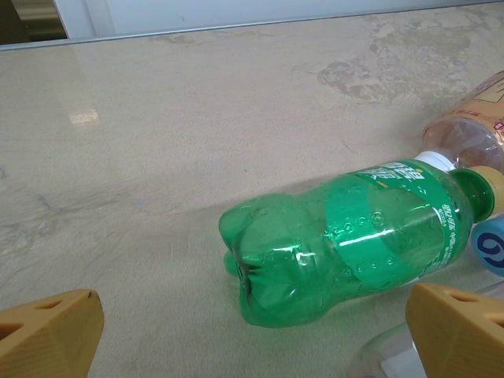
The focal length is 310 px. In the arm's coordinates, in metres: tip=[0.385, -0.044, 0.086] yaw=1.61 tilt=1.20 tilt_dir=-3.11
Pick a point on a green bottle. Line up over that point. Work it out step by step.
Green bottle: pixel (354, 237)
Going straight down, the gripper lands at: (246, 358)
Offset right in the picture ≈ 0.044 m
Offset up in the picture ≈ 0.034 m
Picture right, in the arm's axes = (cos(yaw), sin(yaw)) = (cos(1.61), sin(1.61)) = (-0.039, 0.999)
Picture up, in the arm's axes = (-sin(yaw), cos(yaw)) = (-0.999, -0.039)
Move = offset right × picture right + offset up × picture up = 0.044 × (-0.039, 0.999) + 0.034 × (-0.999, -0.039) = (-0.036, 0.043) m
Goal = tip + move = (0.385, -0.044) + (-0.036, 0.043) = (0.349, -0.001) m
Distance to move = √((-0.036)² + 0.043²) = 0.056 m
Already lined up (within 0.02 m)? 0.056 ≥ 0.02, so no
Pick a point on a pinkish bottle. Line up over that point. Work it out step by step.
Pinkish bottle: pixel (472, 134)
Going straight down, the gripper lands at: (246, 358)
Offset right in the picture ≈ 0.142 m
Offset up in the picture ≈ 0.119 m
Picture right, in the arm's axes = (cos(yaw), sin(yaw)) = (cos(1.61), sin(1.61)) = (-0.039, 0.999)
Picture up, in the arm's axes = (-sin(yaw), cos(yaw)) = (-0.999, -0.039)
Move = offset right × picture right + offset up × picture up = 0.142 × (-0.039, 0.999) + 0.119 × (-0.999, -0.039) = (-0.124, 0.137) m
Goal = tip + move = (0.385, -0.044) + (-0.124, 0.137) = (0.261, 0.093) m
Distance to move = √((-0.124)² + 0.137²) = 0.185 m
Already lined up (within 0.02 m)? 0.185 ≥ 0.02, so no
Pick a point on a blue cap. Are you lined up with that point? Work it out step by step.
Blue cap: pixel (490, 245)
Going straight down, the gripper lands at: (246, 358)
Offset right in the picture ≈ 0.133 m
Offset up in the picture ≈ 0.052 m
Picture right, in the arm's axes = (cos(yaw), sin(yaw)) = (cos(1.61), sin(1.61)) = (-0.039, 0.999)
Picture up, in the arm's axes = (-sin(yaw), cos(yaw)) = (-0.999, -0.039)
Move = offset right × picture right + offset up × picture up = 0.133 × (-0.039, 0.999) + 0.052 × (-0.999, -0.039) = (-0.057, 0.131) m
Goal = tip + move = (0.385, -0.044) + (-0.057, 0.131) = (0.328, 0.087) m
Distance to move = √((-0.057)² + 0.131²) = 0.143 m
Lined up (within 0.02 m)? 0.143 ≥ 0.02, so no
